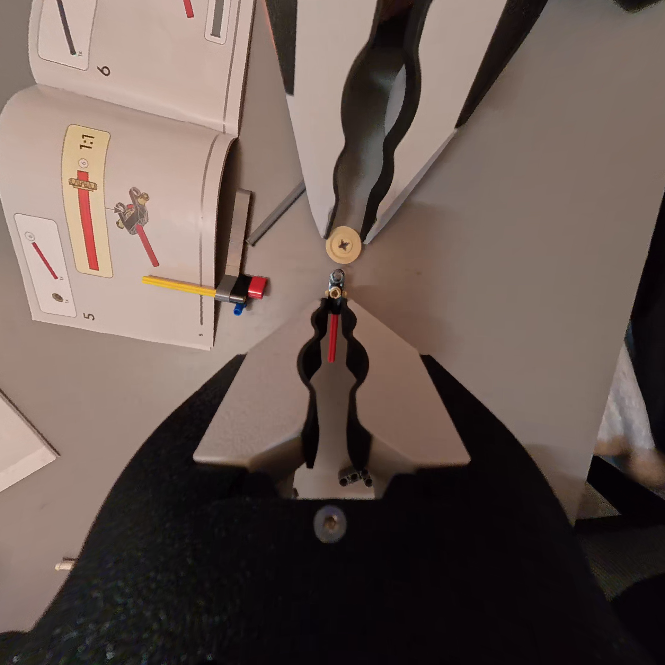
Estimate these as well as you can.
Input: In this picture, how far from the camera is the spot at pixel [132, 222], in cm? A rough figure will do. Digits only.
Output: 15
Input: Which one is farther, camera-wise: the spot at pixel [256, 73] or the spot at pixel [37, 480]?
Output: spot at pixel [37, 480]
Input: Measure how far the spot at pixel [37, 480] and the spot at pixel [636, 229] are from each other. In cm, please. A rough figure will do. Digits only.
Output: 43
